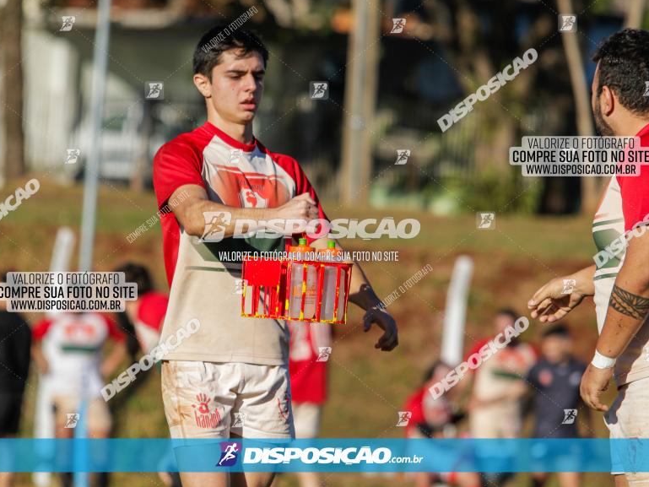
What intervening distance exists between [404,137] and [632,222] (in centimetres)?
2977

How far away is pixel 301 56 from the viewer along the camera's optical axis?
3950cm

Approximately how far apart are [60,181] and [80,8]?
7805 millimetres

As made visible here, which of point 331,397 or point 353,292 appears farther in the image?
point 331,397

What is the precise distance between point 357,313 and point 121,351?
6.54m

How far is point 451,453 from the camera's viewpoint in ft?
58.8

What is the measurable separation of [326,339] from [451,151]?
62.2 ft

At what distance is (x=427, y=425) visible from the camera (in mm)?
18940

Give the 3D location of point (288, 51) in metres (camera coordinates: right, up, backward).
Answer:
(-0.66, 3.50, -38.81)

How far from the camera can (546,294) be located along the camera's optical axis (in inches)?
366

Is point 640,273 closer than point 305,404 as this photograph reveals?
Yes

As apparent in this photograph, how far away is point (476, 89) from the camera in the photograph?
34.3m

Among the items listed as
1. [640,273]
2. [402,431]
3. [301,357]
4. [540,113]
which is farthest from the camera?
[540,113]

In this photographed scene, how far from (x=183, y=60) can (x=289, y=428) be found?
3285cm

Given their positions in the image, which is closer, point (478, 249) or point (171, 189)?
point (171, 189)

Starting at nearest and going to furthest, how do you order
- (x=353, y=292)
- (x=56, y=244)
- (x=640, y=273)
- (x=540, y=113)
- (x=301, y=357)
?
(x=640, y=273) < (x=353, y=292) < (x=301, y=357) < (x=56, y=244) < (x=540, y=113)

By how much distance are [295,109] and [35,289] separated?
22.1m

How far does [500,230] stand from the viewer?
2966cm

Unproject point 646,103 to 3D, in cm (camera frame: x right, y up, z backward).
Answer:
(125, 54, -828)

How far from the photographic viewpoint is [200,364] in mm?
8616

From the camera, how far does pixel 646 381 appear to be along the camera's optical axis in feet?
26.5

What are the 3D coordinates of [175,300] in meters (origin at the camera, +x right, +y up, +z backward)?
(-0.61, -0.24, -8.78)

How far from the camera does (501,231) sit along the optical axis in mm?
29522
